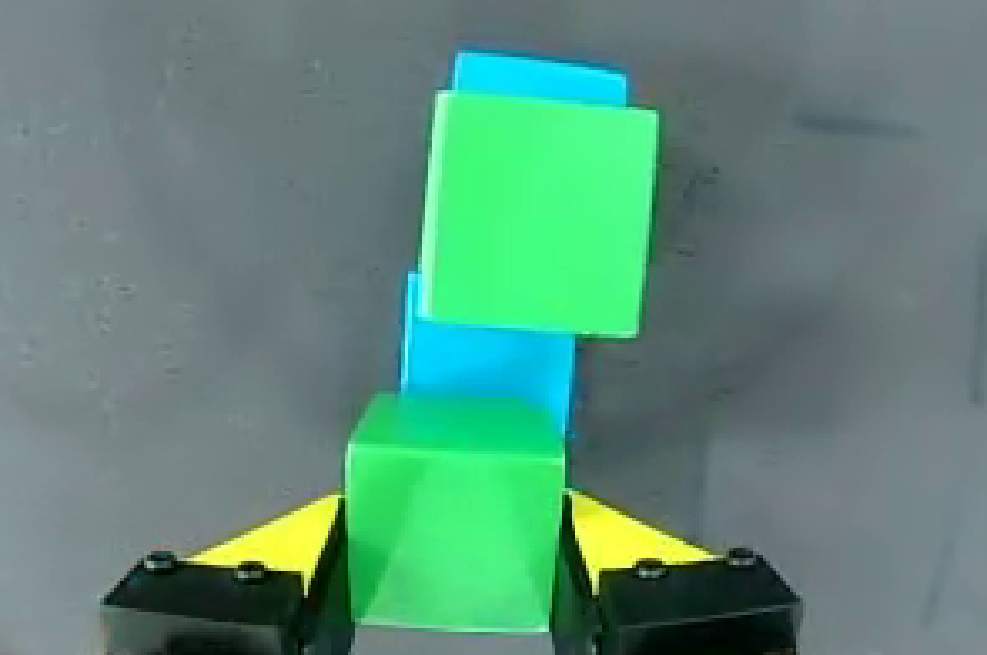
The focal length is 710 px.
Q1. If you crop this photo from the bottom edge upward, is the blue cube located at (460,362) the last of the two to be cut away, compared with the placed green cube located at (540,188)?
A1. no

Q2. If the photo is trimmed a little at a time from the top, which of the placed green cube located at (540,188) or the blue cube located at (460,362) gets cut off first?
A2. the placed green cube

